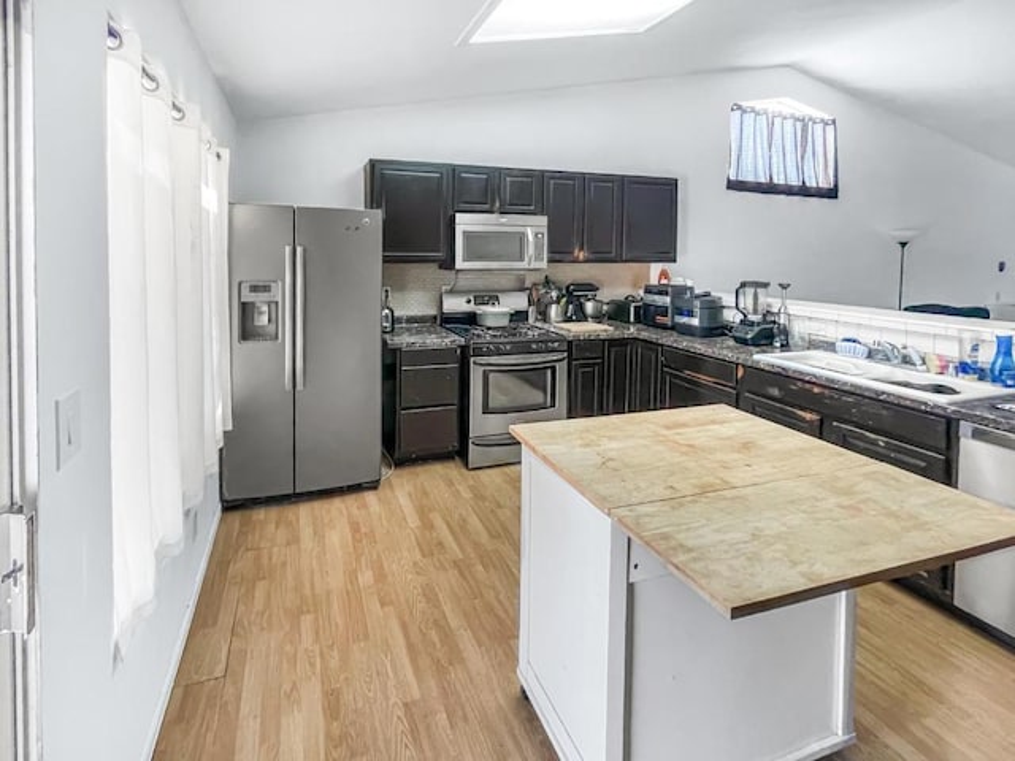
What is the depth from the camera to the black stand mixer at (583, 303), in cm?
521.5
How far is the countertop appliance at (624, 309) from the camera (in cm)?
520.3
